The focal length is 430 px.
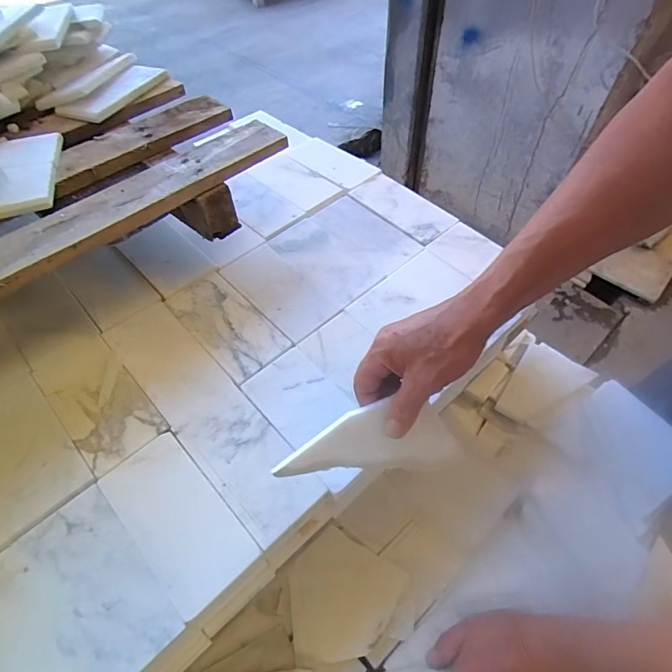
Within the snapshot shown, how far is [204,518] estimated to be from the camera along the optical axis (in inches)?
15.05

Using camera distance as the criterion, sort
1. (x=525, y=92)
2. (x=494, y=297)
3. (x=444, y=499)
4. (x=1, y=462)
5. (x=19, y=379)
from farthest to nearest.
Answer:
(x=525, y=92)
(x=444, y=499)
(x=19, y=379)
(x=1, y=462)
(x=494, y=297)

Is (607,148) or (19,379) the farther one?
(19,379)

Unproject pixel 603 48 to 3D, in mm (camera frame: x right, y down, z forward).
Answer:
(687, -738, 1113)

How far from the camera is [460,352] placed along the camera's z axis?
318 millimetres

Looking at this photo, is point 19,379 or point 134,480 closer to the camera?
point 134,480

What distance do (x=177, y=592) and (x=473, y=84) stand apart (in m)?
1.579

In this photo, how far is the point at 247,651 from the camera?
45.7cm

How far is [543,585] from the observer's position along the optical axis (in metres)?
0.470

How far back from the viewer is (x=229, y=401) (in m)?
0.443

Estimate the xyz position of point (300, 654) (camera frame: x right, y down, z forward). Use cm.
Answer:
(-3.7, 32.9, 44.7)

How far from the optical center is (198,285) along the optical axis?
0.534 metres

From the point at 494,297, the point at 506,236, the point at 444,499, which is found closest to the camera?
the point at 494,297

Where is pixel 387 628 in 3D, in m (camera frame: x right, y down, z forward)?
(0.055, 0.313, 0.463)

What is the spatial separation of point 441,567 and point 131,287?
19.57 inches

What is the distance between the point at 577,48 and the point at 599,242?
116.7cm

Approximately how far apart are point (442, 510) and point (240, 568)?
0.951 feet

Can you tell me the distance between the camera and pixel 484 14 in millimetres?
1261

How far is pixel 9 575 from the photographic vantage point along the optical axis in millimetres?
351

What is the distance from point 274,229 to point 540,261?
1.215ft

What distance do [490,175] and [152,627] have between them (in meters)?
1.600

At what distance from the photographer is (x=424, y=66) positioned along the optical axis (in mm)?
1485

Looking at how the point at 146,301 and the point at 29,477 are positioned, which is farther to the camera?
the point at 146,301
